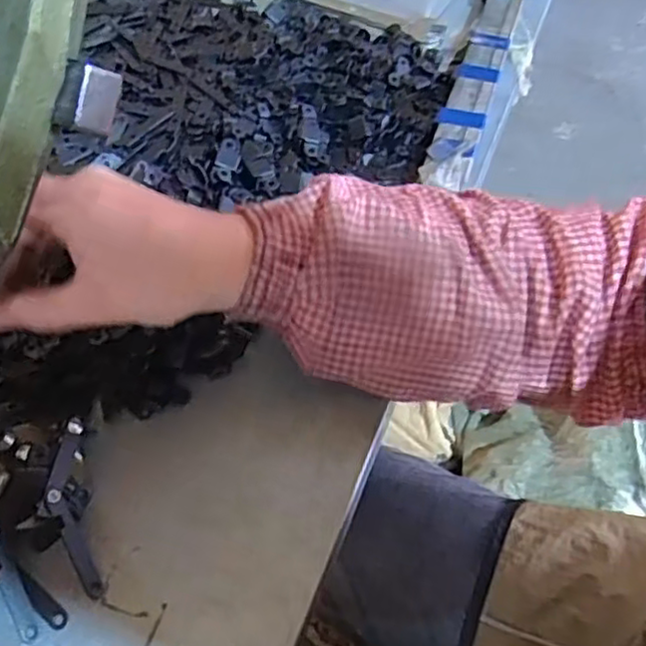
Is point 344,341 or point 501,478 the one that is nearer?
point 344,341

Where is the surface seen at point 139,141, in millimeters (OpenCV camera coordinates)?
(-125, -123, 452)

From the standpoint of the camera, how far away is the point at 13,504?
1.065ft

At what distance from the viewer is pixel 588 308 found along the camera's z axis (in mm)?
337

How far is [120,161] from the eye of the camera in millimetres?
438

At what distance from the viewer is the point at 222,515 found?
13.13 inches

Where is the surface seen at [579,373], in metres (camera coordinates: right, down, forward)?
(0.128, 0.025, 0.354)

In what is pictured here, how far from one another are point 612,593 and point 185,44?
51.2 cm

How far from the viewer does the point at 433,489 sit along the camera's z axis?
0.551 meters

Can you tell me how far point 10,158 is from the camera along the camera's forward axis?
20.4 centimetres

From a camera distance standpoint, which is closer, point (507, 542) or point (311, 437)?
point (311, 437)

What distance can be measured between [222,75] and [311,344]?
0.274m

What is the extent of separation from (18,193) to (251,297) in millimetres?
132

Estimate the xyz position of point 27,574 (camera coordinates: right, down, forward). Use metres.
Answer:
(-0.135, 0.115, 0.311)

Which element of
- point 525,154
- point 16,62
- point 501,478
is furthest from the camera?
point 525,154

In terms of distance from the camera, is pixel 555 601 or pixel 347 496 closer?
pixel 347 496

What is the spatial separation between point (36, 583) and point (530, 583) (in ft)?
1.114

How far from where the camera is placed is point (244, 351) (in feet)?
1.251

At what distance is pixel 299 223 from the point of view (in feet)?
1.091

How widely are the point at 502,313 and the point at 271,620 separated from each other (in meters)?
0.176

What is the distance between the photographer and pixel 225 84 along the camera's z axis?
0.505 meters

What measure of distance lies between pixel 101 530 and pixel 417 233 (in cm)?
20.7

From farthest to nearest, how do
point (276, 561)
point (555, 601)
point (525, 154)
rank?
1. point (525, 154)
2. point (555, 601)
3. point (276, 561)
